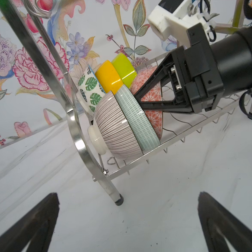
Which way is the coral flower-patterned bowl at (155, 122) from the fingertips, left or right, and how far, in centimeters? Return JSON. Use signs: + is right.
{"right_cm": 4.0}
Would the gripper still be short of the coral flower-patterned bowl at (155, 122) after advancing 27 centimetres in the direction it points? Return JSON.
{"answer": false}
